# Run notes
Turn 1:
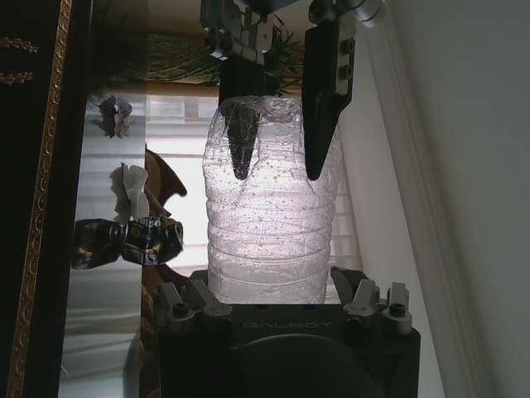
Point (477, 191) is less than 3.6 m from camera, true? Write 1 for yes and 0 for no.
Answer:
1
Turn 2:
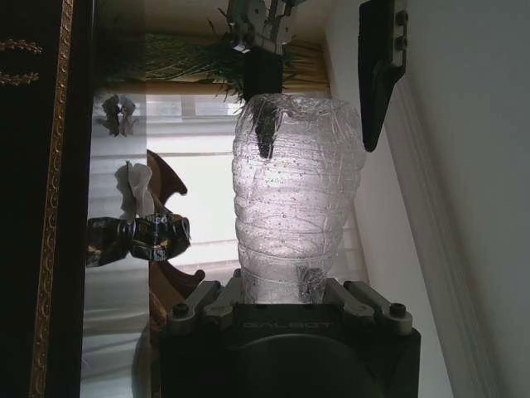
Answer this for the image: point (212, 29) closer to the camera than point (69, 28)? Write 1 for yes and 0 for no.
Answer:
0
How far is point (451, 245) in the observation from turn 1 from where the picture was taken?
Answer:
1.90 m
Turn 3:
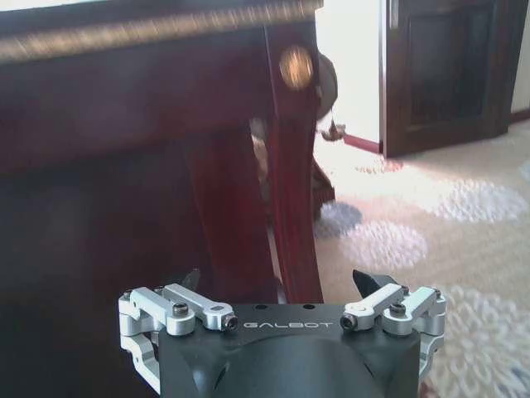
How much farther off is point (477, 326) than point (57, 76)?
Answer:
0.52 m
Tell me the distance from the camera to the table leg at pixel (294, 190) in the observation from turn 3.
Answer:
0.53 m
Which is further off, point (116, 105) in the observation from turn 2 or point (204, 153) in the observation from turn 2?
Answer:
point (204, 153) in the observation from turn 2
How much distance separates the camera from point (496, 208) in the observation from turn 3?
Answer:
1.35 m
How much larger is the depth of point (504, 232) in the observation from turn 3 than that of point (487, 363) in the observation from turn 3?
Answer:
0.44 m
